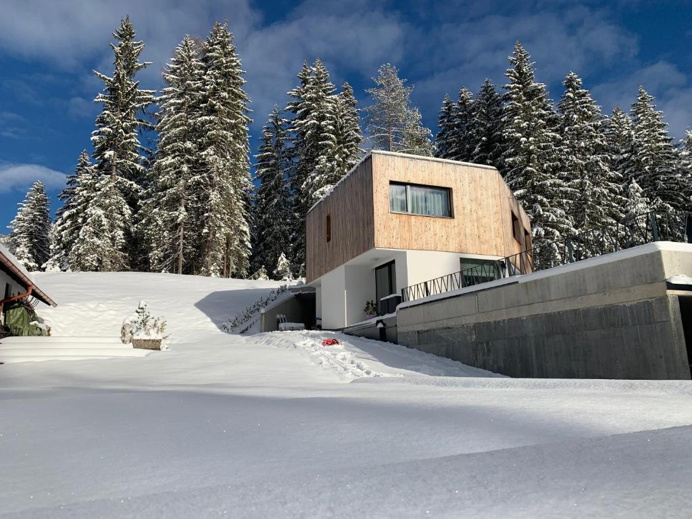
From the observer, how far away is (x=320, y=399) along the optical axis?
4957 millimetres

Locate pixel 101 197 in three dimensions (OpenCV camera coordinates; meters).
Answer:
(-18.21, -4.60, 36.28)

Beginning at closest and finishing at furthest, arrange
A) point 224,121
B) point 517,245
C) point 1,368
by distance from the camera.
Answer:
point 1,368, point 517,245, point 224,121

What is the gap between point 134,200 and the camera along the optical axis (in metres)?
42.1

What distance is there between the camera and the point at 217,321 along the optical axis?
78.0 feet

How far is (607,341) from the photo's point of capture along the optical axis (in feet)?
28.5

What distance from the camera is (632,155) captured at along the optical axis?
126ft

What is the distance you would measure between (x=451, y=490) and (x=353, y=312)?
17565 mm

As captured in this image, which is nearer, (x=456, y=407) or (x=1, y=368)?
(x=456, y=407)

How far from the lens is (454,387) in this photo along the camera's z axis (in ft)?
22.2

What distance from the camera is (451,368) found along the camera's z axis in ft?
38.6

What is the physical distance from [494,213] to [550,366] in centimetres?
991

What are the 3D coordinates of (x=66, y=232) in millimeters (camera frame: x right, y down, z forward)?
(-21490, -2105, 37531)

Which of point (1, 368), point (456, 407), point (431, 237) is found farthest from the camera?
point (431, 237)

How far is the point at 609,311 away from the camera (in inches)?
343

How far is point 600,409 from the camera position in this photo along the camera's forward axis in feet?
12.8

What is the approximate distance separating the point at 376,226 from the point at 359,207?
1634mm

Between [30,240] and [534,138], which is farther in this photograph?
[30,240]

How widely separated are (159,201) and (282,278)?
36.7ft

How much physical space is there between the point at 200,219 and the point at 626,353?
1327 inches

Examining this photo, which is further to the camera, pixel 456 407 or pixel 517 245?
pixel 517 245

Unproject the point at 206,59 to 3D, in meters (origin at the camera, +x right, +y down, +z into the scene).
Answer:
(-12.01, -17.24, 42.00)

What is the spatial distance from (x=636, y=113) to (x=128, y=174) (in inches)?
1655
